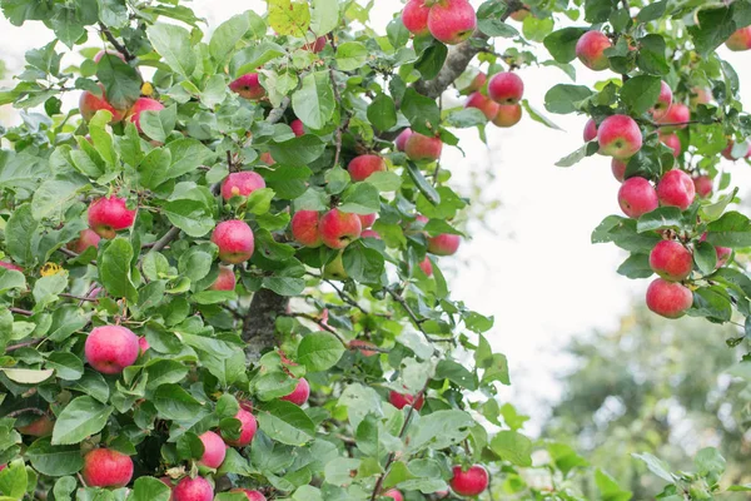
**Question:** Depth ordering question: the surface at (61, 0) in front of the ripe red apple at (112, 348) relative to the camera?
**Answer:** No

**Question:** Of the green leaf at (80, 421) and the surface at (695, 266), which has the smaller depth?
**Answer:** The green leaf at (80, 421)

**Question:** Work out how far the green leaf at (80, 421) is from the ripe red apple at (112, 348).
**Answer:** 0.10 metres

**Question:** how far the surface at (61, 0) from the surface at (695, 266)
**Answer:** 1.00 metres

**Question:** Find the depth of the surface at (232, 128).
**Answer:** 1.77 metres

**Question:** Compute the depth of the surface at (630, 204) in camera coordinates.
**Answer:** 1.94 metres

